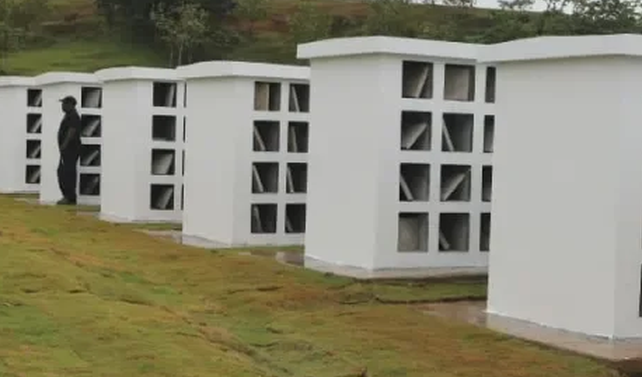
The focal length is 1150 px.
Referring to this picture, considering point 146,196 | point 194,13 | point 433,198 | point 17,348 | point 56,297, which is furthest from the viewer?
point 194,13

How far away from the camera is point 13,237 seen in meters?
13.0

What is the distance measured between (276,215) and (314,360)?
6717mm

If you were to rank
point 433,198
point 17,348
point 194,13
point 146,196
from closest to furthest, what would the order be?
point 17,348
point 433,198
point 146,196
point 194,13

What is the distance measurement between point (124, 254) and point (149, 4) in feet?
114

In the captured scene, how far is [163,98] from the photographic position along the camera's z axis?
16.5m

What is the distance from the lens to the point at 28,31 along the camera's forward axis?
51361 millimetres

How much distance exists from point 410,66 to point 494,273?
307 centimetres

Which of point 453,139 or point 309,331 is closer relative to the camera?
point 309,331

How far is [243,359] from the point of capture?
7.03m

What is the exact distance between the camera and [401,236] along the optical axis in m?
11.1

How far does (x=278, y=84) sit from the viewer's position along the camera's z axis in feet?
44.9

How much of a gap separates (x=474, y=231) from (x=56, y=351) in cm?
542

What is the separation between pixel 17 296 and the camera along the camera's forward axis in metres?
8.79

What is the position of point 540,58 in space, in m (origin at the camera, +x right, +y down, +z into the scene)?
(1.56, -0.93, 8.15)

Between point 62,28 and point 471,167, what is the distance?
140ft

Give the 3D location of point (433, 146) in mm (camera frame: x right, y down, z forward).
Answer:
(1088, -405, 11045)

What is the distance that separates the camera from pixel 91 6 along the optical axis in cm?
5303

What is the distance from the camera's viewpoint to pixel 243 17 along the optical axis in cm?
4717

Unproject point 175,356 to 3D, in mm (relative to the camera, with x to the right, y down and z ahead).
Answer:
(-871, 1010, 6866)

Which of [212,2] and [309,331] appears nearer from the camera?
[309,331]

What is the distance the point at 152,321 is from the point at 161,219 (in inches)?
332

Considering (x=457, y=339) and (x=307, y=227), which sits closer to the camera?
(x=457, y=339)
